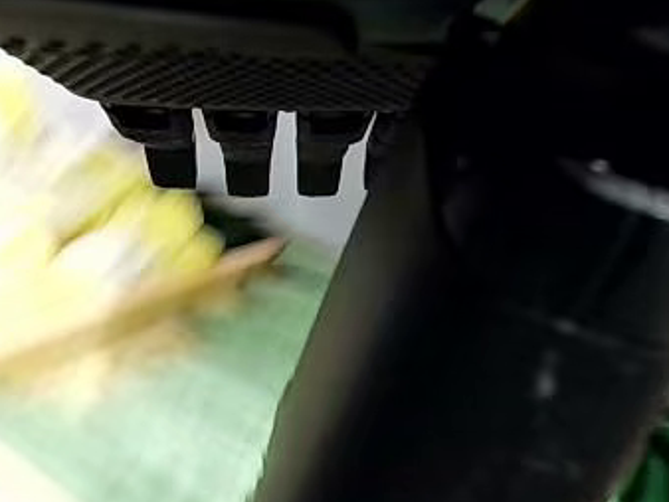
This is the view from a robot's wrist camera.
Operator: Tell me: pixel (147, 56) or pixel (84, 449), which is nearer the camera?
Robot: pixel (147, 56)
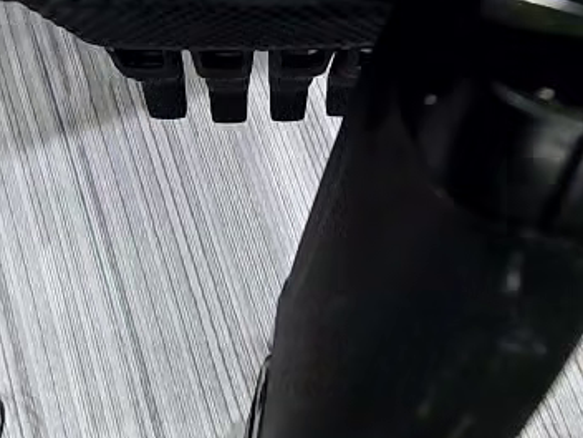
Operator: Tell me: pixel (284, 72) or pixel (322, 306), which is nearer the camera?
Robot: pixel (322, 306)
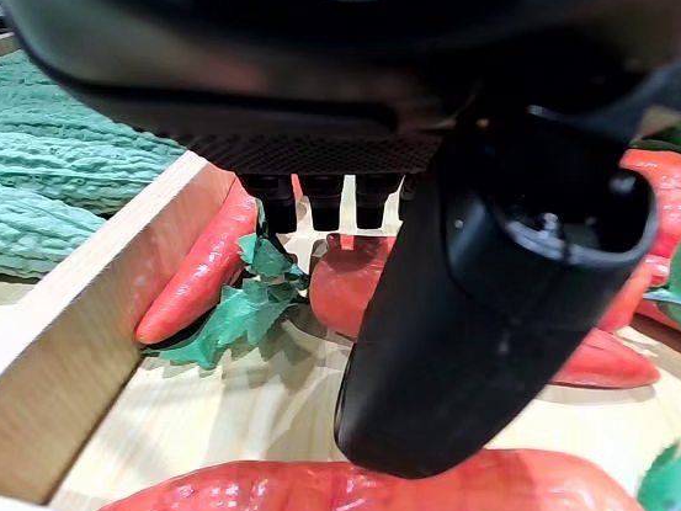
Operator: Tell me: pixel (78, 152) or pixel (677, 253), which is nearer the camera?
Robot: pixel (677, 253)
